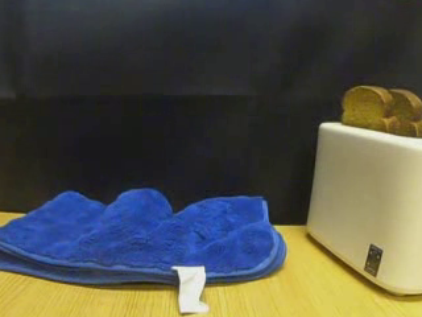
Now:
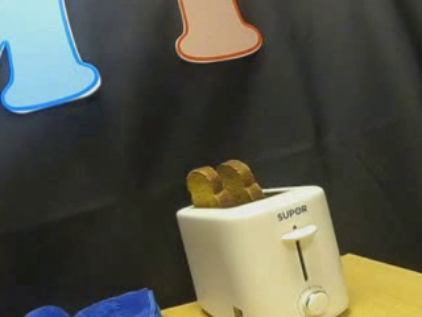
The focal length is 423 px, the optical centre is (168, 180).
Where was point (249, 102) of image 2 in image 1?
[410, 41]
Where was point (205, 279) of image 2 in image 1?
[331, 206]
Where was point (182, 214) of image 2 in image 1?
[329, 128]
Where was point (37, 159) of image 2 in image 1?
[182, 29]
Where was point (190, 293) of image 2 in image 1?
[299, 218]
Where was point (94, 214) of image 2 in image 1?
[225, 104]
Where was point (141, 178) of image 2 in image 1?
[288, 78]
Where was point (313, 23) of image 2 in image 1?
out of view
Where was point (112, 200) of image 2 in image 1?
[249, 94]
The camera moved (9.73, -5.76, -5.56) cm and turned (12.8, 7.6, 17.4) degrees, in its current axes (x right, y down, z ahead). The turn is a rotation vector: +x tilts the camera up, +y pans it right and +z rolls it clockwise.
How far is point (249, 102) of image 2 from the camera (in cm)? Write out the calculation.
Same point in image 1: (410, 41)
Lens distortion: too large to triangulate
Estimated depth ≈ 72.7 cm
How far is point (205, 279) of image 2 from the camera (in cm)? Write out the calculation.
Same point in image 1: (331, 206)
Lens distortion: too large to triangulate
Estimated depth ≈ 52.4 cm
